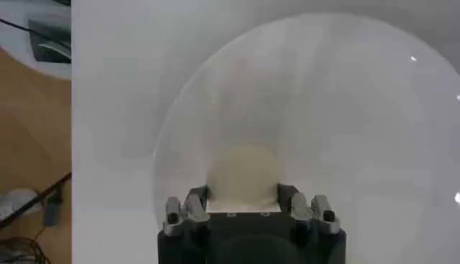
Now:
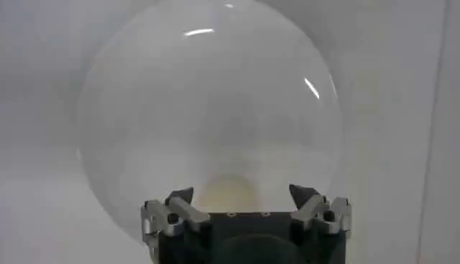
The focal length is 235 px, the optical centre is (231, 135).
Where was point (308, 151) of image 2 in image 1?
[427, 218]
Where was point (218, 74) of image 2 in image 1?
[317, 114]
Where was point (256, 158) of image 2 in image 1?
[352, 218]
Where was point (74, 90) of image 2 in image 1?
[151, 123]
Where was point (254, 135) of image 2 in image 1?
[353, 191]
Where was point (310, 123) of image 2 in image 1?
[436, 183]
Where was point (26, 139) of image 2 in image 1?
[102, 172]
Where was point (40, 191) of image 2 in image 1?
[112, 225]
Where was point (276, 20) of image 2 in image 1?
[412, 47]
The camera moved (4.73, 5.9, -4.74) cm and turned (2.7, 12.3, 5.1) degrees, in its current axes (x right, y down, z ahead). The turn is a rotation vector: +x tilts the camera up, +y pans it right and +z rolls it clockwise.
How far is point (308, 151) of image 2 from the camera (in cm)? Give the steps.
Match in image 1: (427, 218)
Lens distortion: small
Corrected for the turn = (427, 218) rotated by (-2.7, -12.3, -5.1) degrees = (361, 205)
Shift in y = 205 - 151 = 54 px
Pixels from centre = 205 - 135 = 70 px
Depth = (focal length * move down - pixels from centre * move ahead) / shift = (235 * 5.9 - 70 * (-4.74)) / 54 = (1386.5 - (-331.8)) / 54 = 1718.3 / 54 = 31.8 cm
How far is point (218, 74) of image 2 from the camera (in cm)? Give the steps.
Match in image 1: (317, 114)
Lens distortion: small
Corrected for the turn = (317, 114) rotated by (-2.7, -12.3, -5.1) degrees = (261, 121)
Shift in y = 121 - 74 = 47 px
Pixels from centre = 121 - 135 = -14 px
Depth = (focal length * move down - pixels from centre * move ahead) / shift = (235 * 5.9 - (-14) * (-4.74)) / 47 = (1386.5 - 66.36) / 47 = 1320.14 / 47 = 28.1 cm
